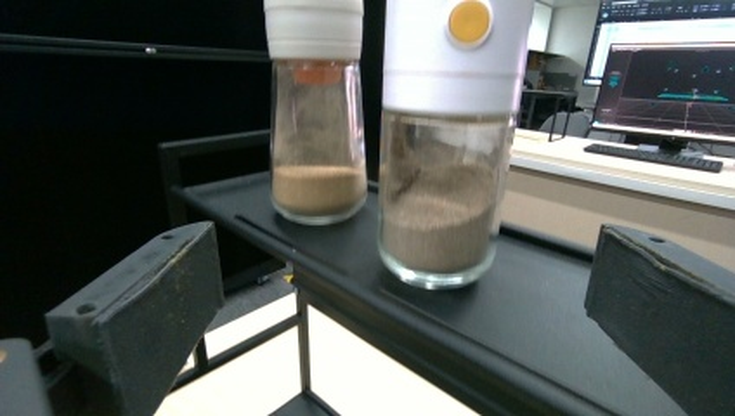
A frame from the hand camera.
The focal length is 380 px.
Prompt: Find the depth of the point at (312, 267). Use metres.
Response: 0.184 metres

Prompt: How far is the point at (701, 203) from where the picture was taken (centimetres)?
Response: 117.6 centimetres

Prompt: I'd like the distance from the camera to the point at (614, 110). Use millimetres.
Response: 1652 millimetres

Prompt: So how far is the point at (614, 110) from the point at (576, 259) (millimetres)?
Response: 1799 millimetres

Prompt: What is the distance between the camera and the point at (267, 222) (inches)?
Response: 9.3 inches

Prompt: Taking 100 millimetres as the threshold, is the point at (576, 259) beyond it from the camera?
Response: Yes

